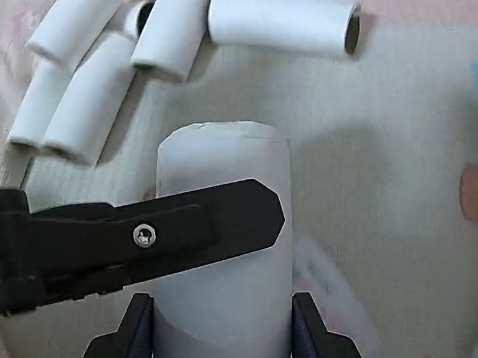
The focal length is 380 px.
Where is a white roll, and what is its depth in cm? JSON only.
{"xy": [224, 317], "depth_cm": 9.5}
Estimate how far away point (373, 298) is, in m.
0.176
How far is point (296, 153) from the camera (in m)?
0.223
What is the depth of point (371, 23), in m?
0.245
